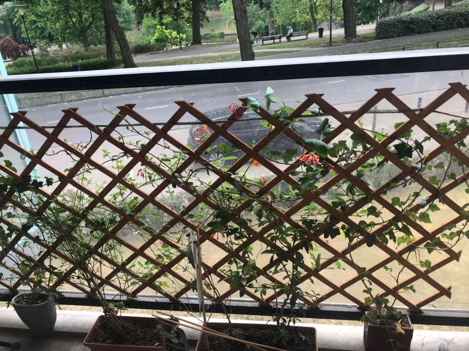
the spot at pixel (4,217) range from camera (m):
1.7
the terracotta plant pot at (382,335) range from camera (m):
1.5
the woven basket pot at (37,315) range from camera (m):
1.7
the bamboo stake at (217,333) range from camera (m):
1.3
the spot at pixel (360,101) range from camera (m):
1.3
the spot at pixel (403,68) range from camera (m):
1.3
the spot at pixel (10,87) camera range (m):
1.5
